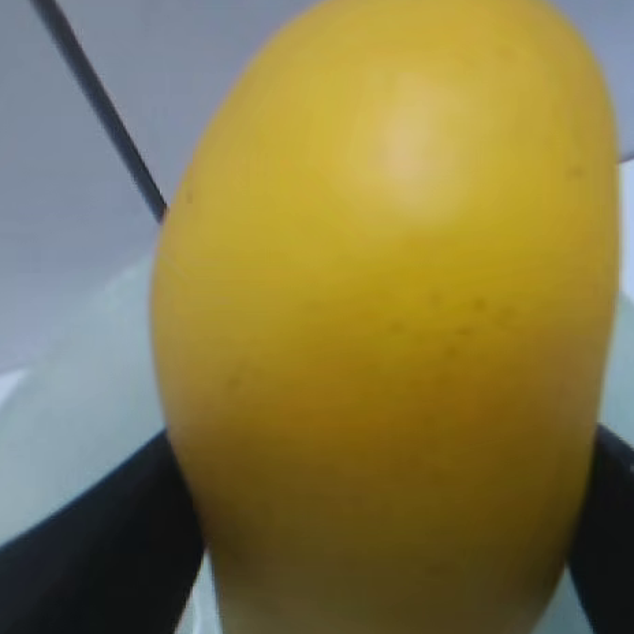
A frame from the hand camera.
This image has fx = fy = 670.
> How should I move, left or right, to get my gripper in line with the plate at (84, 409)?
Left.
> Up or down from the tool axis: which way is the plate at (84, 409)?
Down.
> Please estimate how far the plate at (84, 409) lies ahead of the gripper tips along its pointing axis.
6.6cm.
